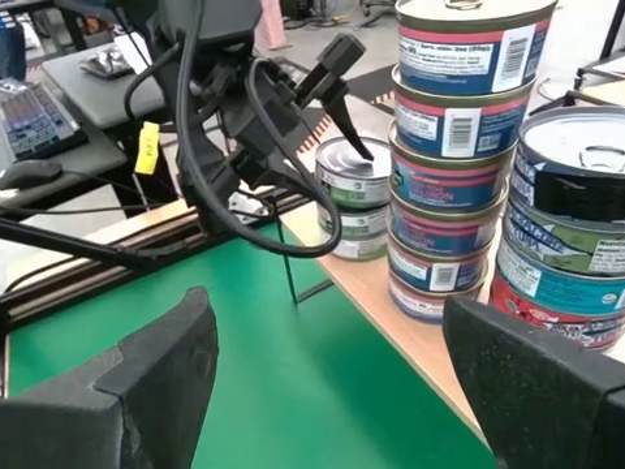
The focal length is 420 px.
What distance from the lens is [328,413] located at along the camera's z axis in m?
0.468

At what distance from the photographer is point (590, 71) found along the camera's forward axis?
2951mm

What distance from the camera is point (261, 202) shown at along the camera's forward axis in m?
0.748

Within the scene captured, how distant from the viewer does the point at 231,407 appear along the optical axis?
19.04 inches

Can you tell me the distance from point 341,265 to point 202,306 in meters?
0.354

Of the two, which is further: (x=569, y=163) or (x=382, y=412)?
(x=382, y=412)

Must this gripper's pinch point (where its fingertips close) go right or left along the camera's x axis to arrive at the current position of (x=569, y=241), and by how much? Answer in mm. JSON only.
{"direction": "right", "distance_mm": 130}

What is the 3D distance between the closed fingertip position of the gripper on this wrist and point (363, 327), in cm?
46.2

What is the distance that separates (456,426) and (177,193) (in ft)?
2.404

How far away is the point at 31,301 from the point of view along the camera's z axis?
63.1 cm

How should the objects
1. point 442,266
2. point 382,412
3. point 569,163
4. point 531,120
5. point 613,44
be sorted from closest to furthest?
point 569,163 < point 531,120 < point 442,266 < point 382,412 < point 613,44

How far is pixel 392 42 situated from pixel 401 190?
432.9cm

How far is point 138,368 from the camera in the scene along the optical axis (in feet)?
0.214

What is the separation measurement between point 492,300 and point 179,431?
0.894 ft

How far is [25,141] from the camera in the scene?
88.9 centimetres

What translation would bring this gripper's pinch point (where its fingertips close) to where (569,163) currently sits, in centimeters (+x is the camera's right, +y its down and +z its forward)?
(12.0, -5.5, 10.2)

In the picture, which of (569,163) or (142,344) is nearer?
(142,344)

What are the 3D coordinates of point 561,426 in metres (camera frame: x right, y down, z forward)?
(0.040, 0.031, 0.069)

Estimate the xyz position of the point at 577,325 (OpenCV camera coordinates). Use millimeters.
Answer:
(160, 55, 258)

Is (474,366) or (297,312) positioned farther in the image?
(297,312)

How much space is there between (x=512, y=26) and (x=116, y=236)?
0.700 m

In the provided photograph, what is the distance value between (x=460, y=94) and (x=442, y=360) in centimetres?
21.0

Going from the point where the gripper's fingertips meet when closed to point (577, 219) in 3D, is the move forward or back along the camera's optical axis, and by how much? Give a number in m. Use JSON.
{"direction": "forward", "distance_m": 0.107}

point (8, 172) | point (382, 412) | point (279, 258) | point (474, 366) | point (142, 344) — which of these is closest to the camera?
point (142, 344)

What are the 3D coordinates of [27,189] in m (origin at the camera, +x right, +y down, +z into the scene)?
(-0.547, -0.086, 0.784)

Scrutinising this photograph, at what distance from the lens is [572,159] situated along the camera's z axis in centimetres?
21.4

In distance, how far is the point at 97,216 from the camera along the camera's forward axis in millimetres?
851
